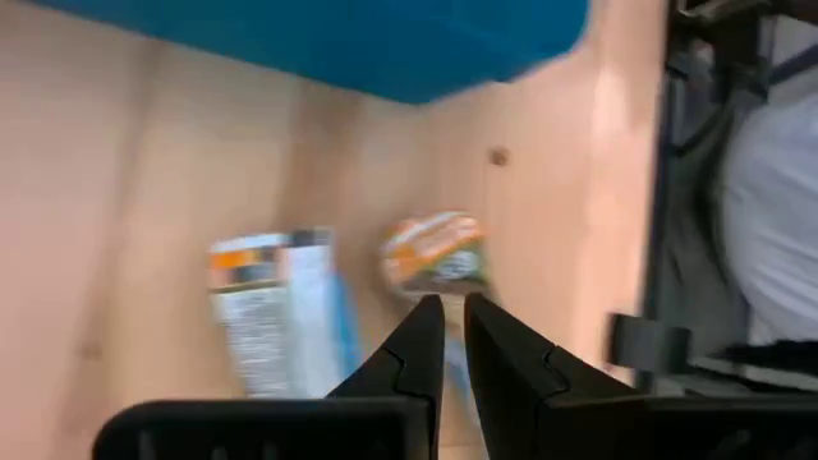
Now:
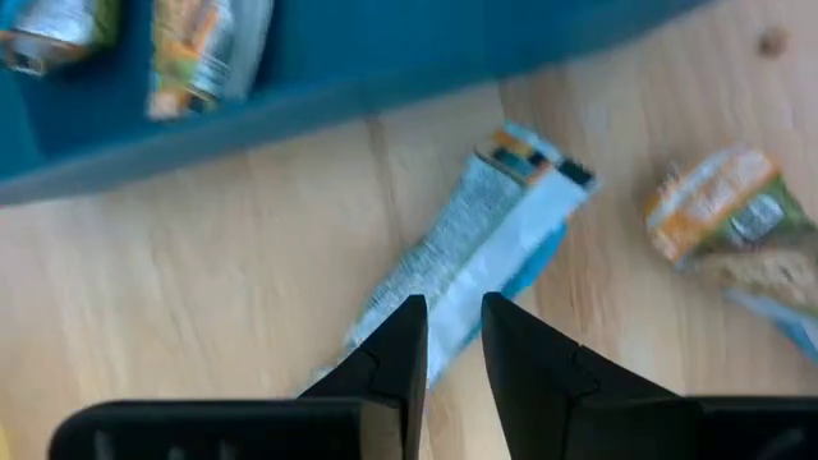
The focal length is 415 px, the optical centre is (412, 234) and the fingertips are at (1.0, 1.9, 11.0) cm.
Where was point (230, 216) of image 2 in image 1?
out of view
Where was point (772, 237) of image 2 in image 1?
[465, 281]
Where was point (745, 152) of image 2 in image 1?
[466, 217]
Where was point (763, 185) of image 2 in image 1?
[470, 243]
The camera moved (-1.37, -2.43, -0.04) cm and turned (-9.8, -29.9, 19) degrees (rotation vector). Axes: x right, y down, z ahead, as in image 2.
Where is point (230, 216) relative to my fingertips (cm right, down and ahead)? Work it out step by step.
Match in image 1: out of view, so can't triangulate
Estimated depth ≈ 15.6 cm
Right of the camera = (x - centre x) · depth / focal length = (230 - 412) · 15.6 / 415 = -6.8 cm
Down from the camera = (y - centre y) · depth / focal length = (216 - 234) · 15.6 / 415 = -0.7 cm
From the fingertips = (right, down, depth) - fingertips = (-6.8, -0.7, 15.6) - (1.0, 1.9, 11.0) = (-7.8, -2.6, 4.6) cm
Between the fingers? no
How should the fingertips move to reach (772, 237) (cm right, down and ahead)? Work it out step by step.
Match in image 1: (465, 281)
Lens distortion: small
Corrected for the turn = (465, 281) rotated by (9.8, 29.9, -19) degrees = (726, 145)
Shift in y = 145 - 237 = -92 px
Pixels from centre = 145 - 234 = -89 px
Depth = (focal length · move down - pixels from centre · move ahead) / shift = (415 · (-2.43) - (-89) · (-0.04)) / (-92) = (-1008.45 - 3.56) / (-92) = -1012.01 / (-92) = 11.0 cm
Right of the camera ≈ 9.7 cm
Down from the camera ≈ 0.1 cm
From the fingertips = (right, down, depth) - fingertips = (9.7, 0.1, 11.0) - (1.0, 1.9, 11.0) = (8.7, -1.8, 0.0) cm
Between the fingers? no
